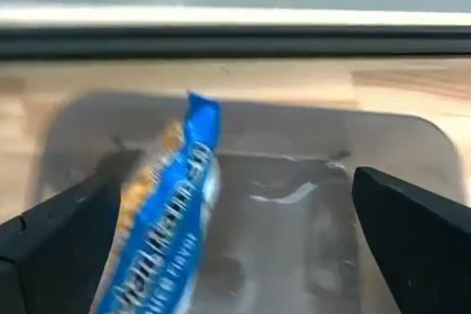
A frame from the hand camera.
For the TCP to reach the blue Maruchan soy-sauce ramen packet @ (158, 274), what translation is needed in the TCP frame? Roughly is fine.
3 cm to the left, 4 cm down and 1 cm forward, gripper frame.
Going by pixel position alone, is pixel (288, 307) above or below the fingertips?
In the camera image, pixel (288, 307) is below the fingertips.
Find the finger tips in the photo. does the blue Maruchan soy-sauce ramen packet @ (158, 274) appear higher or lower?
In the photo, the blue Maruchan soy-sauce ramen packet @ (158, 274) appears lower than the finger tips.
